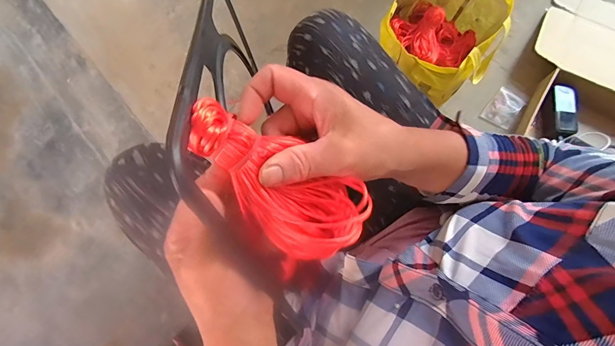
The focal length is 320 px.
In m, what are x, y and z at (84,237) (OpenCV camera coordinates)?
(-0.627, 0.181, 0.911)

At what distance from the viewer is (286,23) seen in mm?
891

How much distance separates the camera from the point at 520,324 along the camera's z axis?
0.697 feet

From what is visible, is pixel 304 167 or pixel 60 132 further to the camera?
pixel 60 132

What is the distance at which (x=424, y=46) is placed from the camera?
2.397 feet

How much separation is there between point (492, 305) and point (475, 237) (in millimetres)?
71

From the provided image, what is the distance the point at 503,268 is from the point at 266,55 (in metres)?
0.861

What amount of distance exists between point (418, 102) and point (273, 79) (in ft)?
0.925

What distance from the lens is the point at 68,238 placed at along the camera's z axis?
0.909 meters

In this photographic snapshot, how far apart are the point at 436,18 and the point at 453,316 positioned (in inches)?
26.07

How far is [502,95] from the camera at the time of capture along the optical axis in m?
0.869

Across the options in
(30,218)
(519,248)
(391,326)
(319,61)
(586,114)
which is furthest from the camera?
(30,218)

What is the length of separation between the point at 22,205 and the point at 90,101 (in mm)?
353

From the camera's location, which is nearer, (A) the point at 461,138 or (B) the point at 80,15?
(A) the point at 461,138

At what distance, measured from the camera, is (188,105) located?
7.59 inches

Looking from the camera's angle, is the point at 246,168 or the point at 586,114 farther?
the point at 586,114

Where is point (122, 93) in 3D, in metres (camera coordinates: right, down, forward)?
(-0.536, -0.230, 0.940)

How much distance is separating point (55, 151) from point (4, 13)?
510 mm

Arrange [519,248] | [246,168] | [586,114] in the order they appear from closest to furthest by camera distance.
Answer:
[246,168] < [519,248] < [586,114]

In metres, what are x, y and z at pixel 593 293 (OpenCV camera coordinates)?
(0.176, 0.075, 0.200)

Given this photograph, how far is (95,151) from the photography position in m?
0.955

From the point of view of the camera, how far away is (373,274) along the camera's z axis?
0.347 m

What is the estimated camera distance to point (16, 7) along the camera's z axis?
1040 mm
